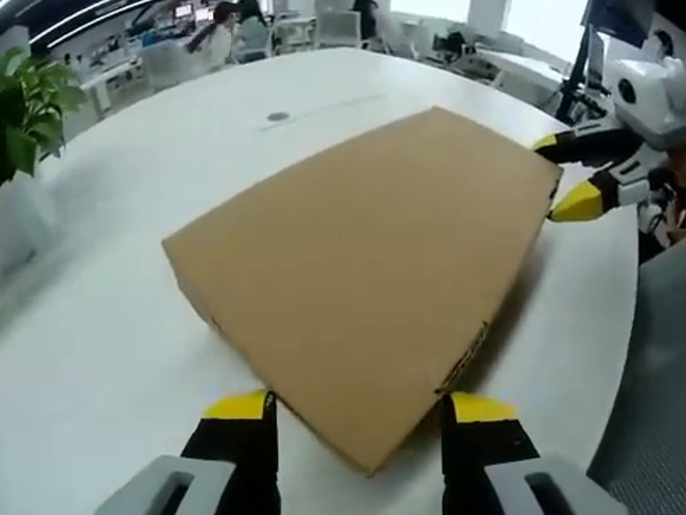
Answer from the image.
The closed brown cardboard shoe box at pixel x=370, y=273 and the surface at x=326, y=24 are 3278 millimetres apart.
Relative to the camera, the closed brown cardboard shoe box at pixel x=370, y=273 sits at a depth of 132 millimetres.
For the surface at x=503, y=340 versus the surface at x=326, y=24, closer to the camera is the surface at x=503, y=340.
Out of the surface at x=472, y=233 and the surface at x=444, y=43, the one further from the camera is the surface at x=444, y=43.
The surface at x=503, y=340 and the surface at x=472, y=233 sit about 111 millimetres from each other.
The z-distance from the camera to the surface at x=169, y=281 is 237 millimetres.
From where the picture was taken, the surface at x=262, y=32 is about 2023 millimetres away.
